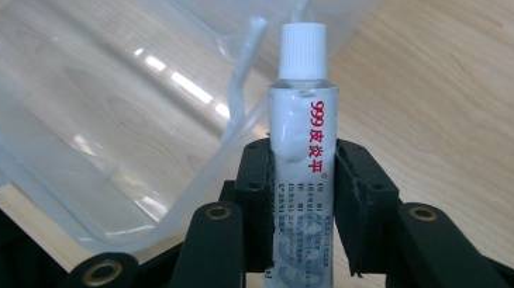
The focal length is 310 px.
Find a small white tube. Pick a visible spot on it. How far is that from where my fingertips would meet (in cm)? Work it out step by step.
Where the fingertips would meet: at (300, 168), depth ≈ 11.2 cm
Small white tube: at (303, 94), depth ≈ 9.1 cm
Forward = object depth - fingertip depth = 9.1 - 11.2 = -2.1 cm
Right of the fingertips ≈ -0.1 cm
Down from the fingertips ≈ -2.3 cm
Straight-line distance = √(forward² + right² + down²) = √((-2.1)² + (-0.1)² + (-2.3)²) = 3.1 cm
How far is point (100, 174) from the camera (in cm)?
26.9
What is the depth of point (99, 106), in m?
0.284
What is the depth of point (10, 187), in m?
0.267
